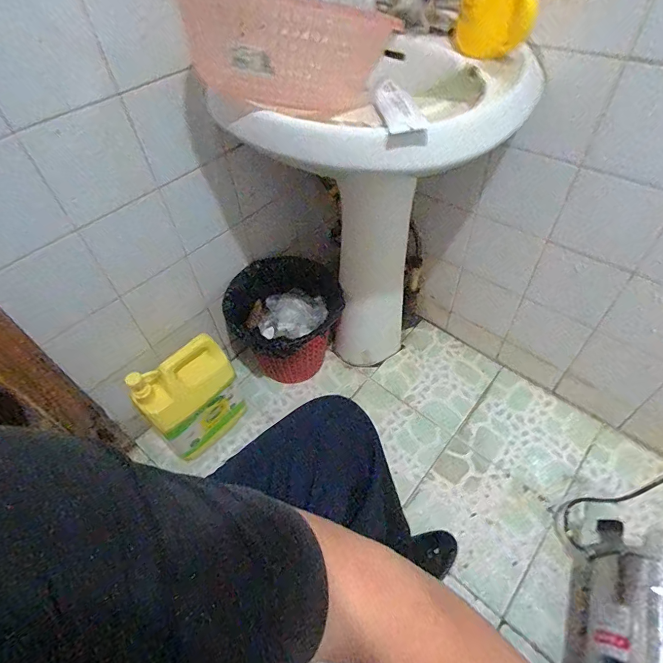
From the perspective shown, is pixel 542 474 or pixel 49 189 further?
pixel 542 474

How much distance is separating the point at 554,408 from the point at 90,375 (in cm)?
102.7

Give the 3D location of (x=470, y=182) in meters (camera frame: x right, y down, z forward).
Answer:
(0.279, -0.300, 0.812)

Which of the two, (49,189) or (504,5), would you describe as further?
(49,189)

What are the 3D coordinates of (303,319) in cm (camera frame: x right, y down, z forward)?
(-6.9, -2.9, 98.5)

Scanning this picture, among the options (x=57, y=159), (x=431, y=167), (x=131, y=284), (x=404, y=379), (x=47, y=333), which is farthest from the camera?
(x=404, y=379)

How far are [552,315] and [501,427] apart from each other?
0.921 feet

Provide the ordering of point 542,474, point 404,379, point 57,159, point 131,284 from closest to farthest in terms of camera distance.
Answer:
1. point 57,159
2. point 131,284
3. point 542,474
4. point 404,379

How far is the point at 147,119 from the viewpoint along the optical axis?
68.3 centimetres

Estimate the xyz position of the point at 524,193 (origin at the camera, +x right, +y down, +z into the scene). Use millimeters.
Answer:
(360, -257, 749)

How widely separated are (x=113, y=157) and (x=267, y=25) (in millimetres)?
384

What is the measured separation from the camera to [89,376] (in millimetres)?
808

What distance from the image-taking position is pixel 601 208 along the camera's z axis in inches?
26.67

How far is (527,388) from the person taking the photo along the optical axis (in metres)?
1.00

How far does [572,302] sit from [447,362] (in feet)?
1.11

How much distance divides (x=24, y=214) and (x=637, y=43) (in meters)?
0.88

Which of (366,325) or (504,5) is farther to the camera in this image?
(366,325)

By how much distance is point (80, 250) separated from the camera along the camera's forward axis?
2.217 feet

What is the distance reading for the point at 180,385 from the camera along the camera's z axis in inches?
31.42

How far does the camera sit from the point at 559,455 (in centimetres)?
88.8

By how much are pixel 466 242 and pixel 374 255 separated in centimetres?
20.9

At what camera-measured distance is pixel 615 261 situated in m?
0.71

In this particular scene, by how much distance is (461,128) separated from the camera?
46.8 centimetres
